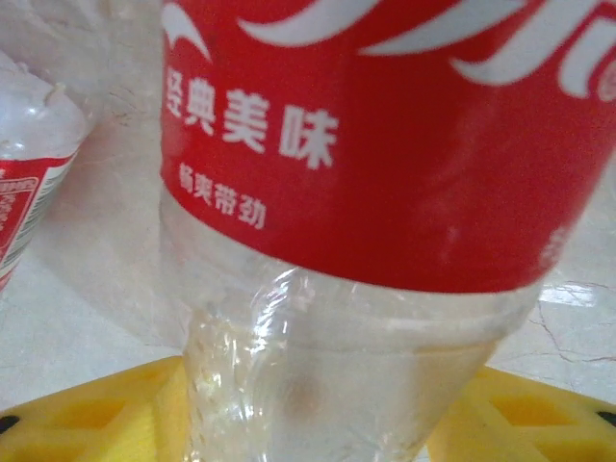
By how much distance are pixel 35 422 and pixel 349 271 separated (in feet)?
0.218

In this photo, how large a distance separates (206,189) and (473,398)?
7.1 centimetres

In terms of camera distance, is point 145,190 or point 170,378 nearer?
point 170,378

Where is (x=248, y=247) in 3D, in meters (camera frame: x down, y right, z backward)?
(0.004, -0.013, -0.094)

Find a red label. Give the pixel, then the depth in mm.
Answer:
[385,144], 78 mm

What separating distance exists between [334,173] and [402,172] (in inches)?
0.58

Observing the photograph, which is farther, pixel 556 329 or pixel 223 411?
pixel 556 329

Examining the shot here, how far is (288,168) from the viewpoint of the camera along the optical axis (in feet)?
0.267

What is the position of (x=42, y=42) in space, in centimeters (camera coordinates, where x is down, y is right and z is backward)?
(-4.4, -6.1, -8.8)

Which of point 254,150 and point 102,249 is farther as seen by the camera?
point 102,249

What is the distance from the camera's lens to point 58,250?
0.371 ft

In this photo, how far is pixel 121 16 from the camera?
8.4 centimetres

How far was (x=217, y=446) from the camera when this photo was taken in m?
0.084

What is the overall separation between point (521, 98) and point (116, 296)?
4.80 inches

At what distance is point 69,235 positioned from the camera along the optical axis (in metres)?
0.110

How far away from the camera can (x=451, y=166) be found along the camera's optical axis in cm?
8.2

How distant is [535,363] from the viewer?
0.115 m

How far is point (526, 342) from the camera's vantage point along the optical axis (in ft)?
0.368
